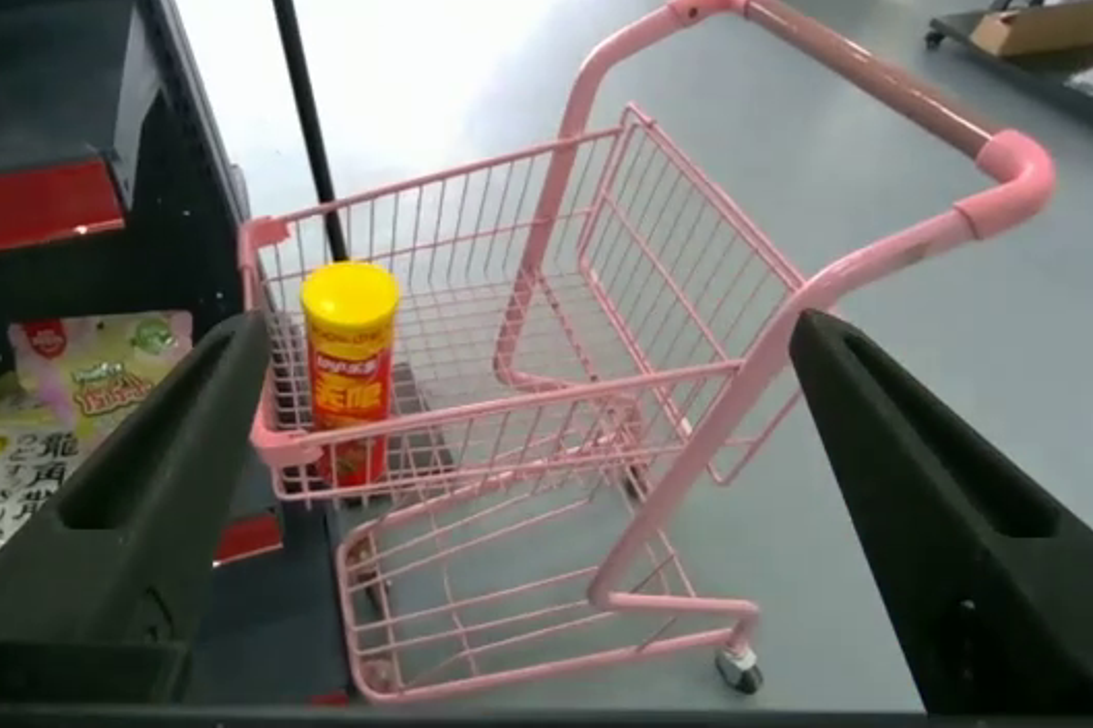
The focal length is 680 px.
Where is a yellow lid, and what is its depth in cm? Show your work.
Pixel: (350, 290)
Opposite edges: (302, 295), (399, 295)
Size in pixels = 399 − 302 = 97 px
Physical size ≈ 6.9 cm
Depth = focal length × physical size / size in pixels = 680 × 6.9 / 97 = 48.4 cm
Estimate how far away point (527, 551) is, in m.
1.21
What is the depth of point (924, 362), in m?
1.57
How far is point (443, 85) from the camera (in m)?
2.47
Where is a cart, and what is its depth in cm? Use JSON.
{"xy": [498, 559], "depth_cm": 119.5}
